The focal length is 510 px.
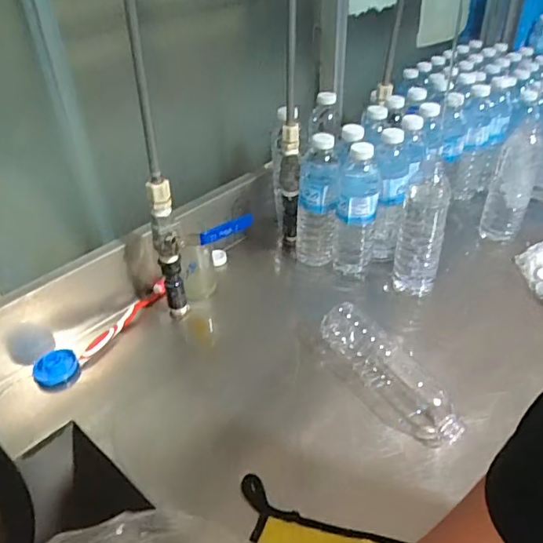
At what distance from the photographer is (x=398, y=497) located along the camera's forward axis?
20.11 inches

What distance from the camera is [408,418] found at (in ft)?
1.92

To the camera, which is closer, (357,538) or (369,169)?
(357,538)

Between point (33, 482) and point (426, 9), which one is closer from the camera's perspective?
point (33, 482)

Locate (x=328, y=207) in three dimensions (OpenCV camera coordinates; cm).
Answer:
(8.3, -9.3, 74.4)

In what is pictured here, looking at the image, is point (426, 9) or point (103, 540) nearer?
point (103, 540)

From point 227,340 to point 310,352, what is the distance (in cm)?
11.4

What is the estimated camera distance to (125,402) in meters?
0.61

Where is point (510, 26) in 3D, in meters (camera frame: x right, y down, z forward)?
(0.675, -0.693, 1.448)

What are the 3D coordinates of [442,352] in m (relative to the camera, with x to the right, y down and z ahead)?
(0.221, 0.105, 0.661)

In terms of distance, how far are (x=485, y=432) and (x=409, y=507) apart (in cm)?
12.8

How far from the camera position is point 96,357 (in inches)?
26.37

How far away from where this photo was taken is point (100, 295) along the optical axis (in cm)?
70.8

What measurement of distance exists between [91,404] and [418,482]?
37.8 centimetres

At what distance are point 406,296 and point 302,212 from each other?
0.20 metres

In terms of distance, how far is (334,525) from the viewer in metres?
0.49

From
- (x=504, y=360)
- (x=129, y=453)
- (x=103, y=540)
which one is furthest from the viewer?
(x=504, y=360)

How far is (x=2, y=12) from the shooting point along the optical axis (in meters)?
0.64

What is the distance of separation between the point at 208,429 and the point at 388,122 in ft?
1.76

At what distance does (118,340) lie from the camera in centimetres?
69.4

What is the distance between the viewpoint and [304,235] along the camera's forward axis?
2.633 feet

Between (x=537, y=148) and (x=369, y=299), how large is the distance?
1.133 feet

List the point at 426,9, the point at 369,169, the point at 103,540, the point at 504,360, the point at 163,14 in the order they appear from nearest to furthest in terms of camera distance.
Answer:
1. the point at 103,540
2. the point at 504,360
3. the point at 369,169
4. the point at 163,14
5. the point at 426,9
